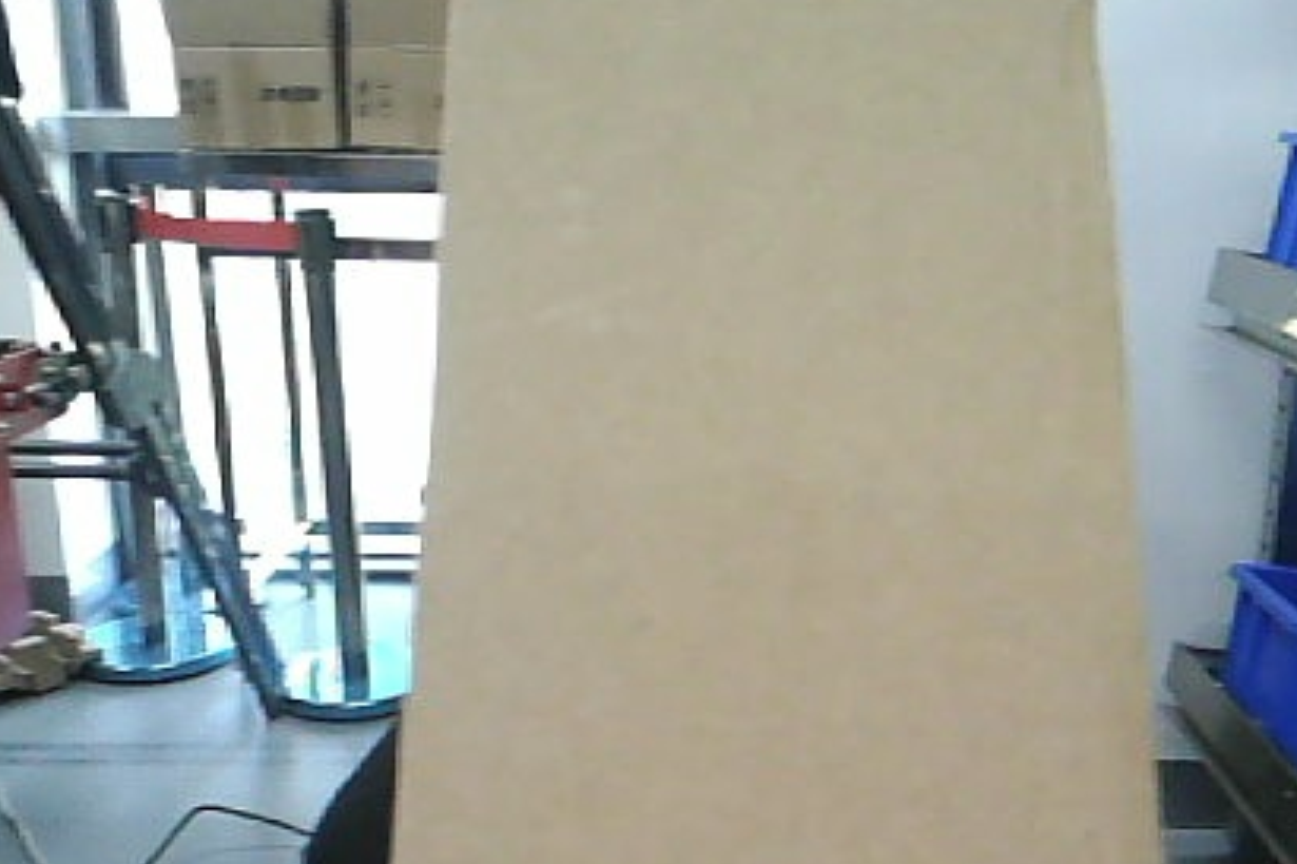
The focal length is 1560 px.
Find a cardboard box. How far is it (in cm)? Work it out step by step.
Location: (776, 511)
Edge pixels: (419, 636), (1143, 636)
Apparent size = 1143 - 419 = 724 px
True size ≈ 4.1 cm
Depth = focal length × true size / apparent size = 1560 × 4.1 / 724 = 8.8 cm
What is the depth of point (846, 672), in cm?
8.9
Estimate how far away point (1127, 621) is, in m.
0.090
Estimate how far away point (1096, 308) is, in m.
0.095
